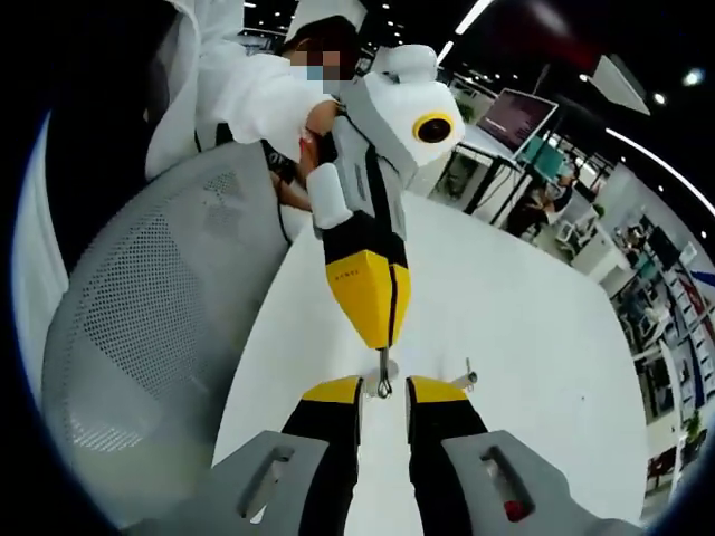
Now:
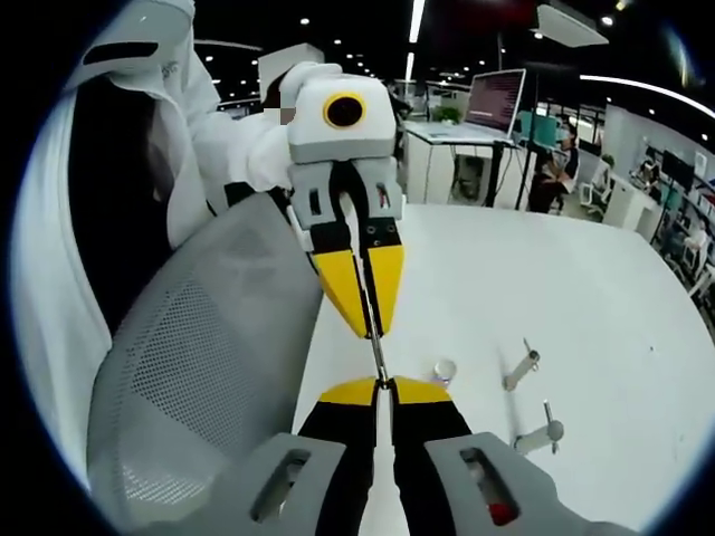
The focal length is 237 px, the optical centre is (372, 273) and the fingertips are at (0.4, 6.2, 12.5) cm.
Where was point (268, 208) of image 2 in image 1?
[254, 155]
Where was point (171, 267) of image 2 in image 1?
[142, 200]
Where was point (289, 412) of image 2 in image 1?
[231, 365]
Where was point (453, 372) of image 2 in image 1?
[395, 373]
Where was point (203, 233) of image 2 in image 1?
[184, 168]
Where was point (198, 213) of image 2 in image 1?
[183, 143]
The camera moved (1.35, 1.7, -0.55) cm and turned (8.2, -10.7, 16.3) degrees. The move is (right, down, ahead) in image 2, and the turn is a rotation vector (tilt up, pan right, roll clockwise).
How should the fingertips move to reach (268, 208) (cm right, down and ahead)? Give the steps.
Match in image 1: (254, 155)
Lens distortion: too large to triangulate
Depth by eye ≈ 29.1 cm
Right of the camera ≈ -14.0 cm
Down from the camera ≈ -8.9 cm
From the fingertips = (right, down, depth) − fingertips = (-14.0, -8.9, 29.1) − (0.4, 6.2, 12.5) = (-14.4, -15.1, 16.6) cm
Would the fingertips close on that exact spot? no
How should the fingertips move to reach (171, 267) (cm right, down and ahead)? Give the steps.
Match in image 1: (142, 200)
Lens distortion: too large to triangulate
Depth by eye ≈ 16.6 cm
Right of the camera ≈ -19.2 cm
Down from the camera ≈ -0.6 cm
From the fingertips = (right, down, depth) − fingertips = (-19.2, -0.6, 16.6) − (0.4, 6.2, 12.5) = (-19.6, -6.8, 4.1) cm
Would the fingertips close on that exact spot? no
